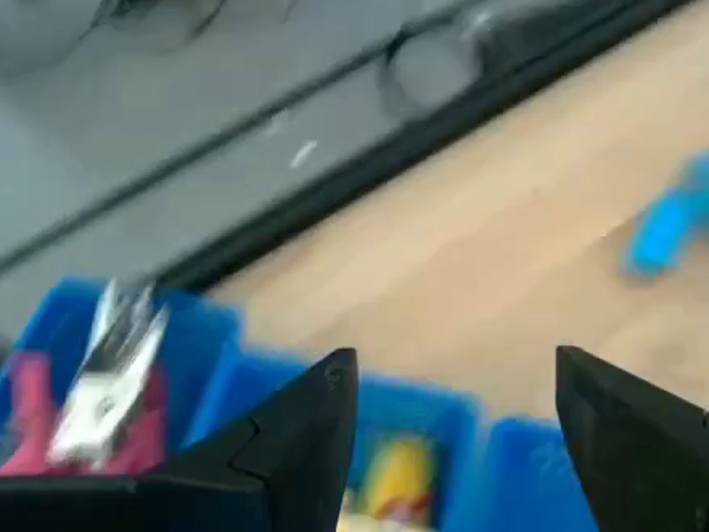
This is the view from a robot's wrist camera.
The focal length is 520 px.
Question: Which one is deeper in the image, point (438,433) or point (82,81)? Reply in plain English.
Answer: Looking at point (82,81) and point (438,433), the one further back is point (82,81).

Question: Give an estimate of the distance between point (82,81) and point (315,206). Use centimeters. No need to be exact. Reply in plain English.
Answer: The segment joining point (82,81) and point (315,206) has a length of 207 cm.

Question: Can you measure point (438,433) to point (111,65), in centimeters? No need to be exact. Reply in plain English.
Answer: The distance from point (438,433) to point (111,65) is 220 cm.

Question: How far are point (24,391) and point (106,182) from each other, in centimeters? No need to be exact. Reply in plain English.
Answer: Between point (24,391) and point (106,182), the distance is 163 cm.

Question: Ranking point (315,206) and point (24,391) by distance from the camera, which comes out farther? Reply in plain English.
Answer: Checking point (315,206) against point (24,391), the farther from the camera turns out to be point (315,206).

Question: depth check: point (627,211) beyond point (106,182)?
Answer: no

